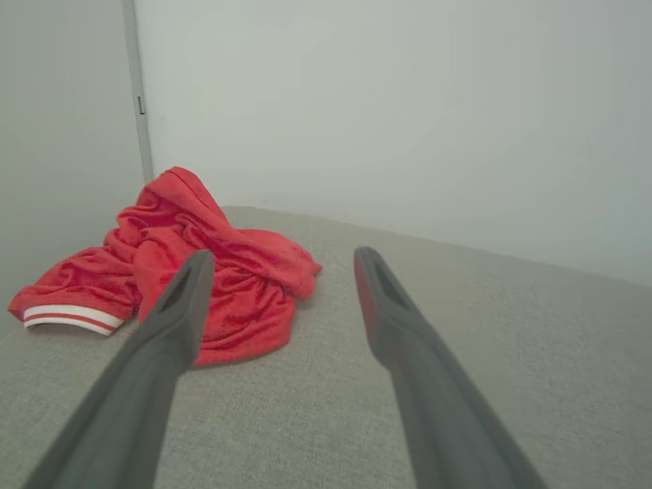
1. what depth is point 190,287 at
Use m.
0.086 m
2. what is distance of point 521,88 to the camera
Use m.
0.569 m
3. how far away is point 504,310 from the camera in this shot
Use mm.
369 mm
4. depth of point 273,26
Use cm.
61.7 cm
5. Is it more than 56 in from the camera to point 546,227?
no
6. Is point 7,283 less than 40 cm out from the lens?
no
